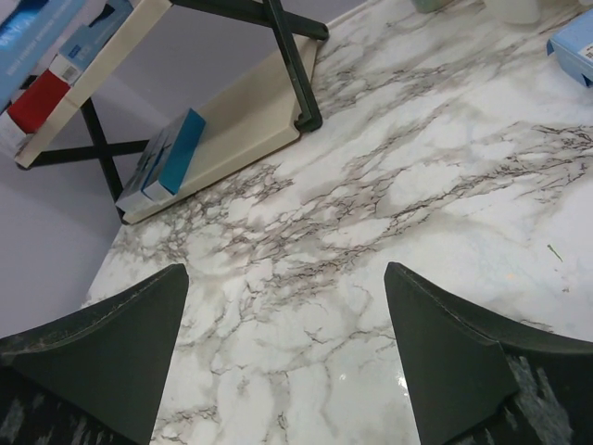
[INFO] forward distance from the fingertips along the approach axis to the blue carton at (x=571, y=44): 176 mm
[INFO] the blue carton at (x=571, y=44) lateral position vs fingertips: 198 mm to the right
